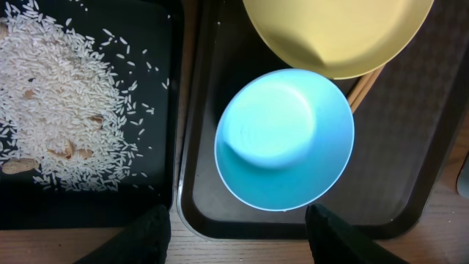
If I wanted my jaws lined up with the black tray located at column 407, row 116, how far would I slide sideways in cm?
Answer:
Should be 19.5 cm right.
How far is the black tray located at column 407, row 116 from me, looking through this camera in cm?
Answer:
Estimated at 26.7 cm.
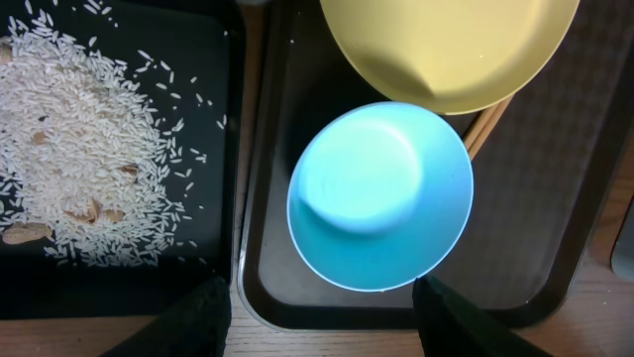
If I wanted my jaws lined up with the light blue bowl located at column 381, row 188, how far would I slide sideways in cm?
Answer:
Should be 4.7 cm right.
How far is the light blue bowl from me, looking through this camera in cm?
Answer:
Estimated at 24.1 cm.
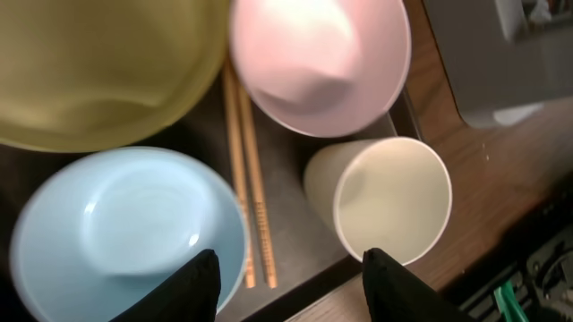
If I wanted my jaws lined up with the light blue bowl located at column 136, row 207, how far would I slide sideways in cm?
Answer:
Should be 10.5 cm left.
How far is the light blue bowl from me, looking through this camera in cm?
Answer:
Estimated at 20.0 cm.
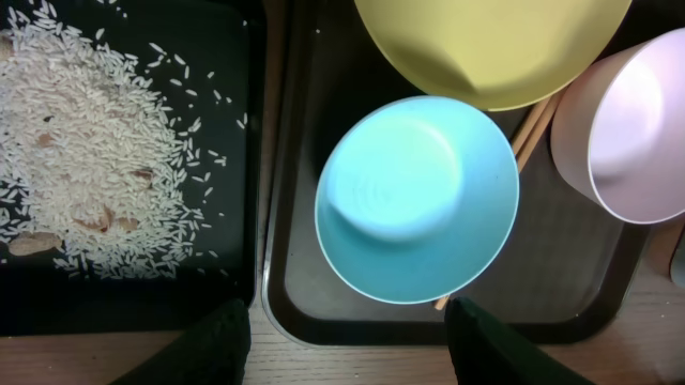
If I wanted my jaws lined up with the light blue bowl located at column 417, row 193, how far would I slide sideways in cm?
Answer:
Should be 5.0 cm right.
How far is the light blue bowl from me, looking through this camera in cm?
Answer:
Estimated at 23.8 cm.
